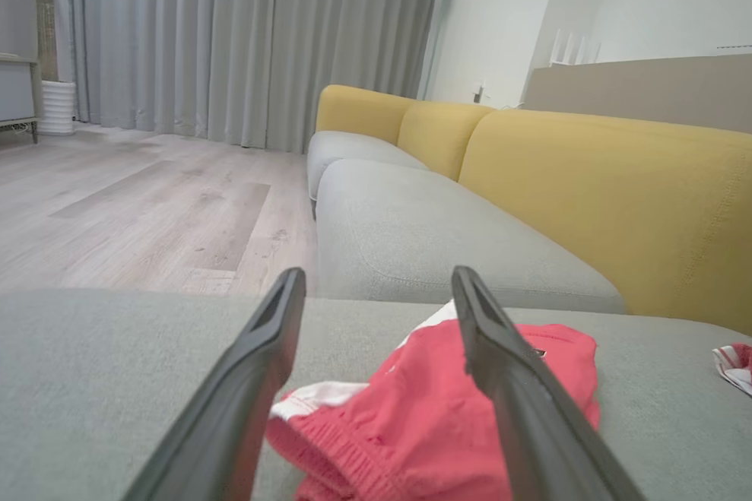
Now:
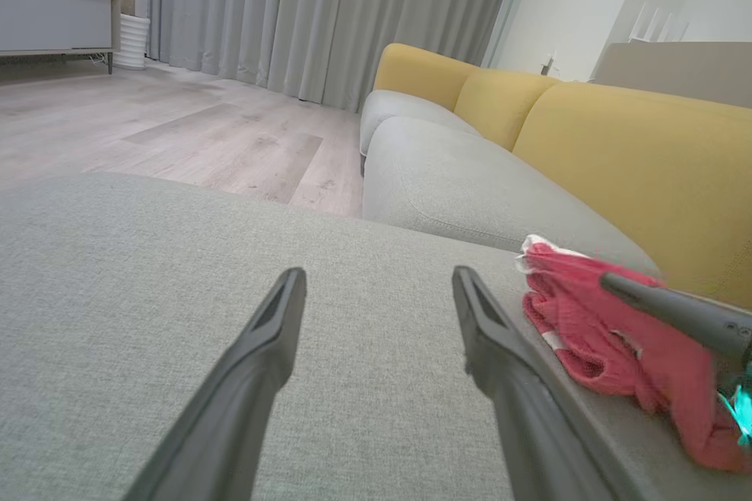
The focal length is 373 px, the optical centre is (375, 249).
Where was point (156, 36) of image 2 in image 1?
[84, 97]
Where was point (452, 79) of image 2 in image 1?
[390, 114]
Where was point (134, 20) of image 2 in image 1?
[57, 86]
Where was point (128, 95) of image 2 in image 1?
[56, 164]
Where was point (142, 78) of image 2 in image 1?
[71, 144]
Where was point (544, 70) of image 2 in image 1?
[476, 98]
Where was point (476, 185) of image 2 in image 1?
[429, 230]
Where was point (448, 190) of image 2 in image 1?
[403, 241]
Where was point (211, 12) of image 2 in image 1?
[141, 69]
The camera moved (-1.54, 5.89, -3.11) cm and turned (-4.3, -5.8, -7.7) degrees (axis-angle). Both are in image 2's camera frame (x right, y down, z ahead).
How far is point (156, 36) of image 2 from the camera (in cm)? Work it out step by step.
In image 1: (84, 97)
Lens distortion: too large to triangulate
Depth ≈ 316.3 cm
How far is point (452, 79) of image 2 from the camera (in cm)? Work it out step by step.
In image 1: (390, 114)
Lens distortion: small
With the camera's turn undone = (390, 114) rotated by (4.3, 5.8, 7.7) degrees = (450, 86)
Disparity in y = 86 - 79 = 7 px, too small to triangulate
Depth ≈ 259.8 cm
